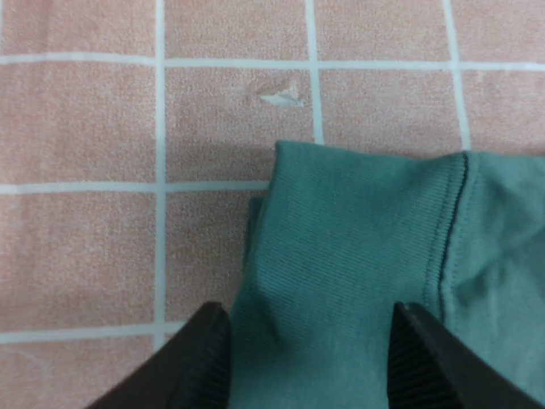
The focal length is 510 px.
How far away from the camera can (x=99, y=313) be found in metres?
0.14

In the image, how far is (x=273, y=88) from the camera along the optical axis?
0.16m

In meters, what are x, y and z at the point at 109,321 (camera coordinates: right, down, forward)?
(-0.042, 0.031, 0.136)

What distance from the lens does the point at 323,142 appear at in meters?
0.15

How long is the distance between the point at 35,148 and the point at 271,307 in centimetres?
8.0

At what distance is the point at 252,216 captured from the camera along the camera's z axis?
0.14 m

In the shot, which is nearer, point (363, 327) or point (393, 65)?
point (363, 327)

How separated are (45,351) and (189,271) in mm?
40

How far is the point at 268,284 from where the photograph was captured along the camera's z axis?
13.1 centimetres

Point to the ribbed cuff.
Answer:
[333, 226]

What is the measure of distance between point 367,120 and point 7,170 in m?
0.10

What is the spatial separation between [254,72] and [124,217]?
0.06 metres

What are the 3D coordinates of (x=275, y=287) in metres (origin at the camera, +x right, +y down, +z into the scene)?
(0.001, 0.021, 0.131)

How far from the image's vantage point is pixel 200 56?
0.16 meters

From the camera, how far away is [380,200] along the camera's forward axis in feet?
0.46

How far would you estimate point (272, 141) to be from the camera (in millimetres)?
153

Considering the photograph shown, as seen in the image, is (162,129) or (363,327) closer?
(363,327)
